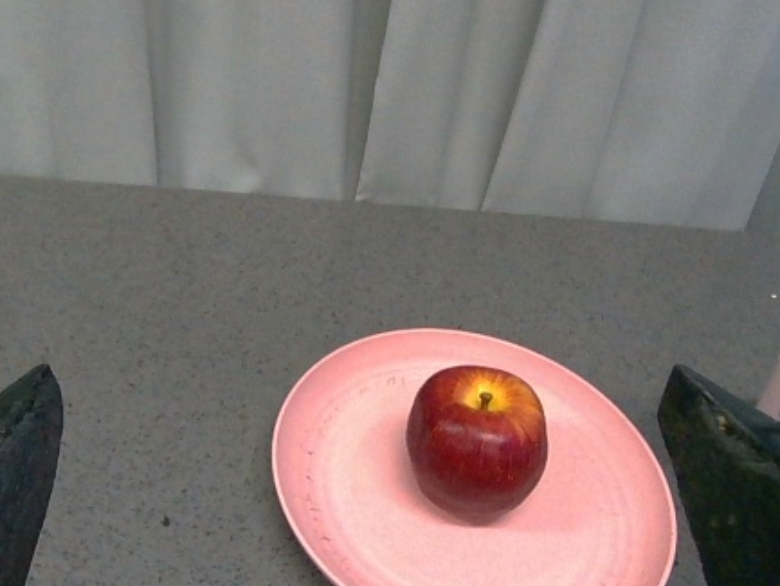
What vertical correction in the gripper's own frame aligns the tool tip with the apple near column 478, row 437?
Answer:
The up/down offset of the apple near column 478, row 437 from the tool axis, in the end effector's frame, is 19.9 centimetres down.
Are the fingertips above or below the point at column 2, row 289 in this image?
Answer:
The fingertips appear below the point at column 2, row 289 in the image.
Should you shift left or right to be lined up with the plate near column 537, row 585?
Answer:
From what I can see, right.
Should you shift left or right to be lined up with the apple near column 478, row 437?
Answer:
From what I can see, right.
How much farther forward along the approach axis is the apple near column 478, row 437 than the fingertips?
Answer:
That'd be 19.7 centimetres.
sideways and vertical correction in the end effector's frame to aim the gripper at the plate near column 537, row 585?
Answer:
Move 12.3 centimetres to the right and 27.1 centimetres down.
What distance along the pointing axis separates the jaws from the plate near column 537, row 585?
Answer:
About 16.1 centimetres along the axis.
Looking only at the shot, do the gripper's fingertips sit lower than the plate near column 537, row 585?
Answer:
No.
